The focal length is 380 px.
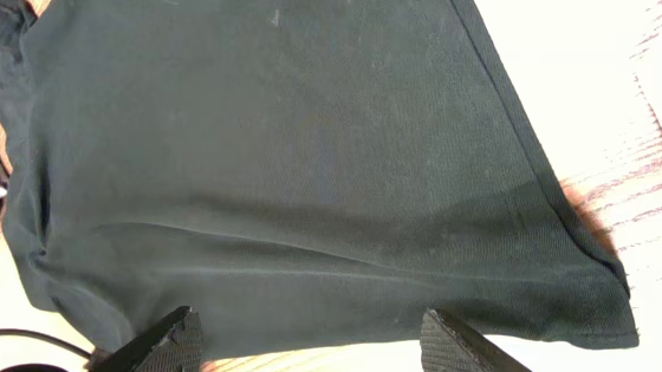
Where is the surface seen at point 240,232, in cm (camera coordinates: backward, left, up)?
(-32.0, 7.7, -3.9)

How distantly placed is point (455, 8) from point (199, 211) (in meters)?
0.257

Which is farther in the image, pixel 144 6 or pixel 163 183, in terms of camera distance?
pixel 163 183

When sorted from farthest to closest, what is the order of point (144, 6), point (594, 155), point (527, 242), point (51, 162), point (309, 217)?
1. point (51, 162)
2. point (144, 6)
3. point (309, 217)
4. point (527, 242)
5. point (594, 155)

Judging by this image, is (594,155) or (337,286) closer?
(594,155)

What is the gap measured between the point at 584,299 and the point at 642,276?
28 mm

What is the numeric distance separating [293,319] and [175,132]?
0.191m

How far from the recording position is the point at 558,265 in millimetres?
211

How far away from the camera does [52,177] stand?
0.463m

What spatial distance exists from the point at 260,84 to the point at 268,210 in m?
0.096

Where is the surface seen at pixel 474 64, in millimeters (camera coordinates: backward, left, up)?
(-208, -76, 65)

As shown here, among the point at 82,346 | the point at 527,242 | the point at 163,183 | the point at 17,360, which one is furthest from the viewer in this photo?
the point at 17,360

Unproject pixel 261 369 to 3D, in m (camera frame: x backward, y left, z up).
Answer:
(-0.347, 0.064, -0.168)

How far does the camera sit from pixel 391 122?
0.237 meters

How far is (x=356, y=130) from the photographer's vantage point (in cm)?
25.0

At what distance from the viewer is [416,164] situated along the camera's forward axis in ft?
0.774

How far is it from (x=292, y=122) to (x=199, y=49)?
0.341 ft

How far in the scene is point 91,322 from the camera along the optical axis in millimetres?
494

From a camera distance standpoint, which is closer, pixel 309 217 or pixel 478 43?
pixel 478 43

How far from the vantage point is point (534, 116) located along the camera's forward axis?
0.201 m

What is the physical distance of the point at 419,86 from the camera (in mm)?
225

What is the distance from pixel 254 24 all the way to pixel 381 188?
0.479ft

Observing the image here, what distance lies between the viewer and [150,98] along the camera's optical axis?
13.36 inches
